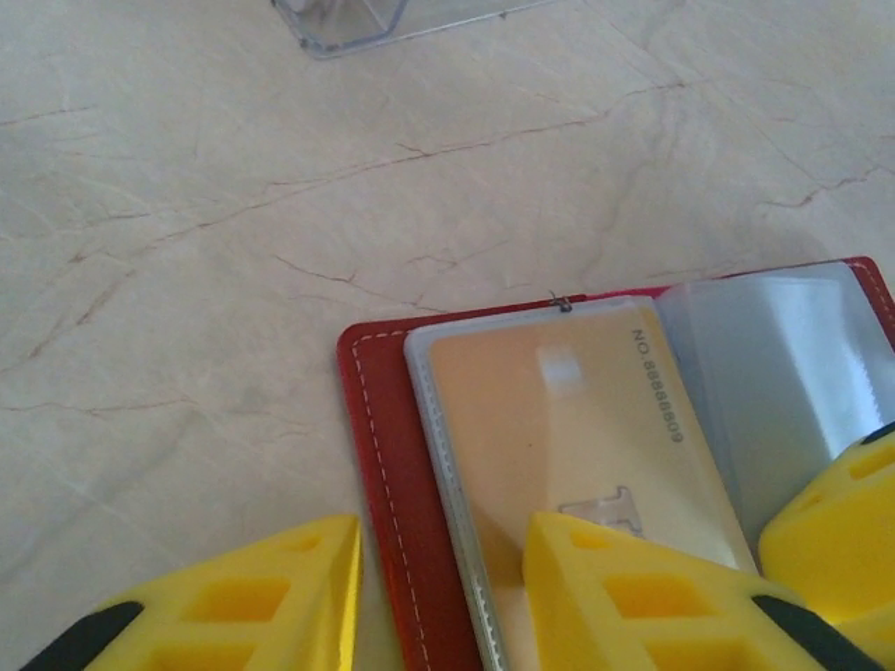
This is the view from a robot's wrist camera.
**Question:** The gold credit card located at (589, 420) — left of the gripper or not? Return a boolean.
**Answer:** false

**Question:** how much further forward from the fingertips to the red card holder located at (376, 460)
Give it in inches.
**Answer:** 0.5 in

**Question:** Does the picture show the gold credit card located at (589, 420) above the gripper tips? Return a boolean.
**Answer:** true

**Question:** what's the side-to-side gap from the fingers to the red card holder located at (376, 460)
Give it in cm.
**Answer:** left: 1.2 cm

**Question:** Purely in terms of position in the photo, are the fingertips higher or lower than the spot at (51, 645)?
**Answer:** higher

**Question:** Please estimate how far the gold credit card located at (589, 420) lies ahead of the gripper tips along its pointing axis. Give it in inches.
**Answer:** 0.8 in

